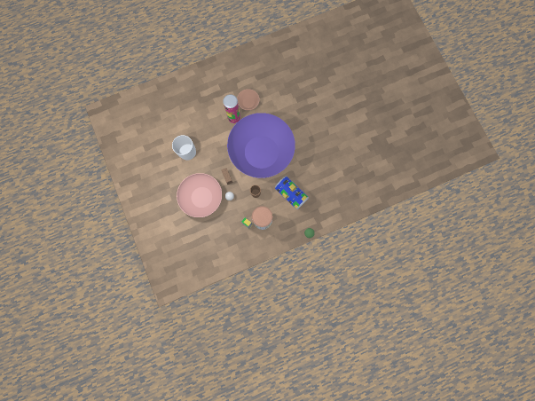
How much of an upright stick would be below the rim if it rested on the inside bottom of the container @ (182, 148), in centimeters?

7.5

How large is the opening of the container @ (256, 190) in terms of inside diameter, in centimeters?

3.7

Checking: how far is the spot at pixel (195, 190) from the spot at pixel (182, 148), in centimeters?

18.0

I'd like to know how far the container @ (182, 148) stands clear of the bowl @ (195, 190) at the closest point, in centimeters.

7.2

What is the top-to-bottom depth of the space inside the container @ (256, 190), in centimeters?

5.6

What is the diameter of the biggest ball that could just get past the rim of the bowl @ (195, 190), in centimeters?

16.6

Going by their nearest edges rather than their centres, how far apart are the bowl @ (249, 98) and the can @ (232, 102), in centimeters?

1.5

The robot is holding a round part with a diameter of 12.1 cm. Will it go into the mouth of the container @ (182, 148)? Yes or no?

No

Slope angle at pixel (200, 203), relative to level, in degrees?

3

